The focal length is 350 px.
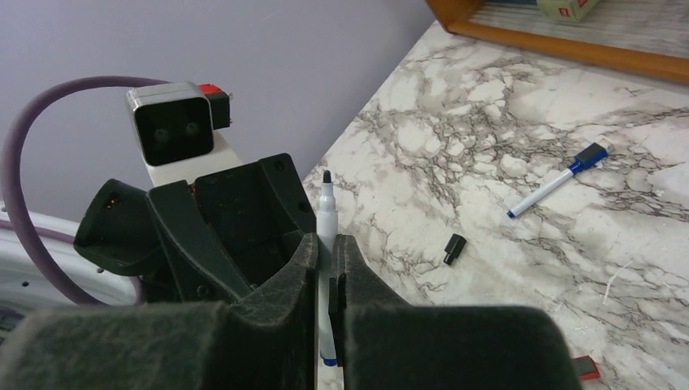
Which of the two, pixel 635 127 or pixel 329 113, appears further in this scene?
pixel 329 113

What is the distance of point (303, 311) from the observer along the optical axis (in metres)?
0.076

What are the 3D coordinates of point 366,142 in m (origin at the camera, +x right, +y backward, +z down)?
(0.034, -0.634, -0.099)

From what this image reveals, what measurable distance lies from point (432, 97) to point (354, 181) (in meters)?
0.187

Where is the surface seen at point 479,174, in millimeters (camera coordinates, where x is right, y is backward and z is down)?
(159, -421, -28)

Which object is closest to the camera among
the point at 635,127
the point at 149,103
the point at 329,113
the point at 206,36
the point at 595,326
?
the point at 149,103

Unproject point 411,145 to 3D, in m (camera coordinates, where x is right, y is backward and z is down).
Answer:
(0.099, -0.541, -0.079)

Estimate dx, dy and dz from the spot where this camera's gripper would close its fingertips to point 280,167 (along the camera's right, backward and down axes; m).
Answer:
(-0.035, -0.075, -0.037)

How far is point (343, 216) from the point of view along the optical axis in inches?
22.25

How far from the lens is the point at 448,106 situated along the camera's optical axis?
0.532 meters

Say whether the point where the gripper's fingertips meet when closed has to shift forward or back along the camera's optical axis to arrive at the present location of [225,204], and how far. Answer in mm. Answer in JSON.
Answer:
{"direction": "forward", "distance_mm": 51}

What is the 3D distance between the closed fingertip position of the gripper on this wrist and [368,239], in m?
0.351

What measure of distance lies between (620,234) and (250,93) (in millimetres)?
597

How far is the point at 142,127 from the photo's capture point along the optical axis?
195 mm

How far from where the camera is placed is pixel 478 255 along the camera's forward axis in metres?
0.367

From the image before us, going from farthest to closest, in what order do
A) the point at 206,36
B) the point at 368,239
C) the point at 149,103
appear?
the point at 206,36, the point at 368,239, the point at 149,103

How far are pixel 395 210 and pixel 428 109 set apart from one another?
0.185m

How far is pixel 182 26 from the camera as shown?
1.894 feet

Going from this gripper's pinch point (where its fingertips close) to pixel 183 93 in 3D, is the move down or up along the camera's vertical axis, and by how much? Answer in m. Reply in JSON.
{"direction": "up", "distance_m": 0.079}

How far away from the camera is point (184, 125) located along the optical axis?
0.684 ft

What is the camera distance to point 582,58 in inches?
15.28

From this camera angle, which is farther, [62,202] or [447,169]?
[62,202]

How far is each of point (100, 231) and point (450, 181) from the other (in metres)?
0.368

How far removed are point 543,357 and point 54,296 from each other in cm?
46.7

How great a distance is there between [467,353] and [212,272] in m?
0.154

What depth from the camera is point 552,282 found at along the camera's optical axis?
305mm

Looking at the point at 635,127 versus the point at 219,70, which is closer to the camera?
the point at 635,127
